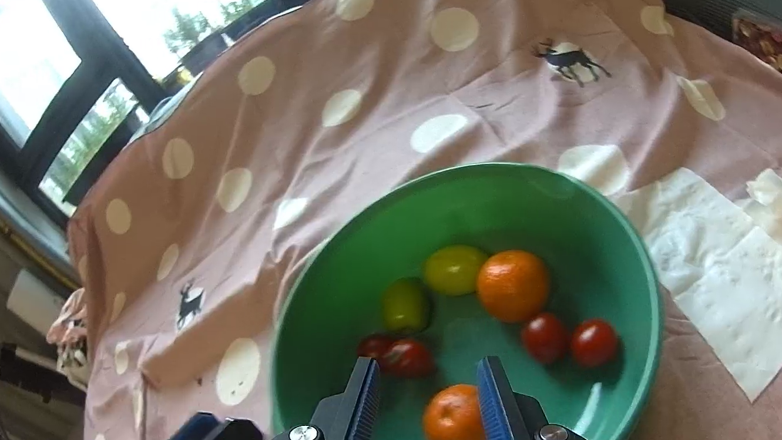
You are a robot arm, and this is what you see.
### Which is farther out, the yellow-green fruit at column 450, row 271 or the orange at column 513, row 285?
the yellow-green fruit

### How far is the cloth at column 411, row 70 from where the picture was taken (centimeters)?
44.8 centimeters

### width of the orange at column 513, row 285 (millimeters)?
44 millimeters

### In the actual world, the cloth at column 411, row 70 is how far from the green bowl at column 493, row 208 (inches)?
13.0 inches

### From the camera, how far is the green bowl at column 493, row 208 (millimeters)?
233 millimeters

